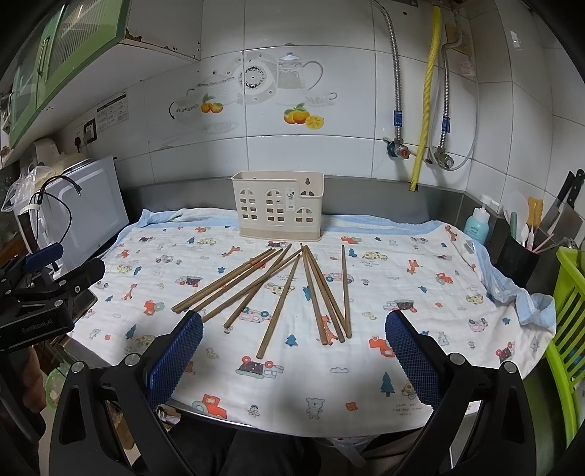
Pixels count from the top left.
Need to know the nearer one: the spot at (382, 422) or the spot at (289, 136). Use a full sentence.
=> When the spot at (382, 422) and the spot at (289, 136) are compared by distance to the camera, the closer is the spot at (382, 422).
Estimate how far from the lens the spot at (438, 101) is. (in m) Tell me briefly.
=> The scene depth at the spot at (438, 101) is 0.404 m.
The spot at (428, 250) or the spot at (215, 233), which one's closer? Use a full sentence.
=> Of the two, the spot at (215, 233) and the spot at (428, 250), the one nearest the camera is the spot at (428, 250).
